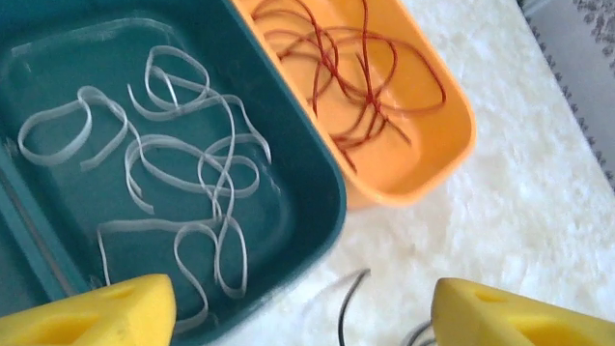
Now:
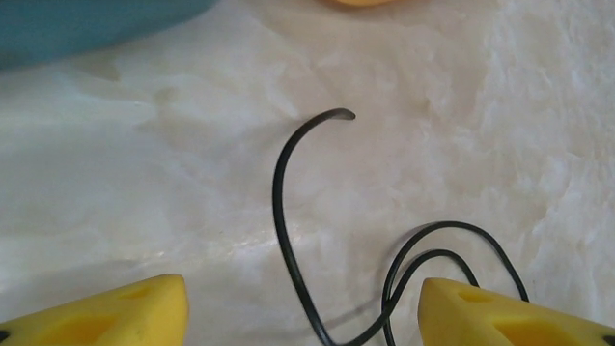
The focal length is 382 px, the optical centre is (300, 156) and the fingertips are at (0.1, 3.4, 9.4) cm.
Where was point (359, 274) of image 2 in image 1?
out of view
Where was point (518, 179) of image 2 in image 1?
[484, 278]
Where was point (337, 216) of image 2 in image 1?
[368, 331]
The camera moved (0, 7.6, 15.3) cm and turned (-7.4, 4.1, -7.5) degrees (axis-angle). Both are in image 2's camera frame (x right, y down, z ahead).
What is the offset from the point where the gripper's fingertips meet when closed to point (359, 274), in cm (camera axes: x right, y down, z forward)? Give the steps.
Match in image 1: out of view, so can't triangulate
Depth ~ 16.2 cm
Right of the camera = (x - centre x) * depth / focal length = (359 - 300) * 16.2 / 382 = 2.5 cm
Down from the camera = (y - centre y) * depth / focal length = (274 - 156) * 16.2 / 382 = 5.0 cm
From the fingertips = (right, down, depth) - fingertips = (2.5, 5.0, 16.2) - (0.1, 3.4, 9.4) = (2.4, 1.6, 6.8) cm
Between the fingers? no
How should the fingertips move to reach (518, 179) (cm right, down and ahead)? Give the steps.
Match in image 1: (484, 278)
Lens distortion: small
Without the rotation = (484, 278) rotated by (7.4, -4.1, 7.5) degrees = (433, 242)
Shift in x = 433 - 518 = -85 px
Pixels from centre = 433 - 300 = 133 px
Depth = (focal length * move right - pixels from centre * move ahead) / shift = (382 * 0 - 133 * 15.3) / (-85) = (0 - 2034.9) / (-85) = -2034.9 / (-85) = 23.9 cm
Right of the camera ~ 13.8 cm
Down from the camera ~ 1.4 cm
From the fingertips = (right, down, depth) - fingertips = (13.8, 1.4, 23.9) - (0.1, 3.4, 9.4) = (13.7, -2.0, 14.5) cm
Between the fingers? no
